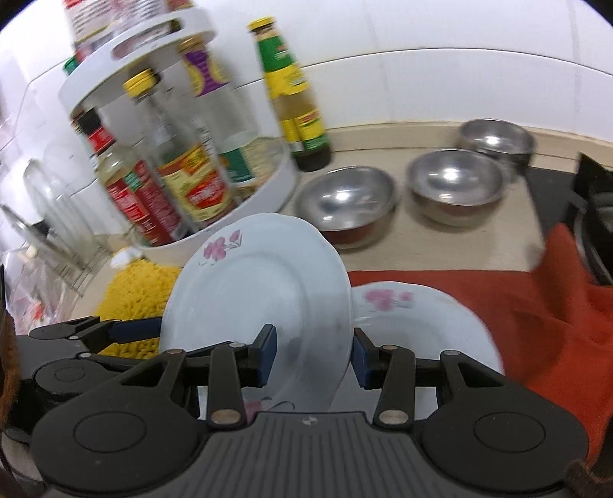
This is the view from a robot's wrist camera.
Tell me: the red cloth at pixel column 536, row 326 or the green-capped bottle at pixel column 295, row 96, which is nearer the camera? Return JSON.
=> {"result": "red cloth"}
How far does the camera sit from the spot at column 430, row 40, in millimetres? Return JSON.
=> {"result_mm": 284}
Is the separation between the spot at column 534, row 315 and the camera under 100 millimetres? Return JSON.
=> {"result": false}
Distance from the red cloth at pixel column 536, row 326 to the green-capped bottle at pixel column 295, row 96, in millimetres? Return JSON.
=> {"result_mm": 403}
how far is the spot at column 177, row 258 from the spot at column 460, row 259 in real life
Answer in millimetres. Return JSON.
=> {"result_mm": 339}
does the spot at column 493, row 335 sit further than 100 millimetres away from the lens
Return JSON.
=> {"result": true}
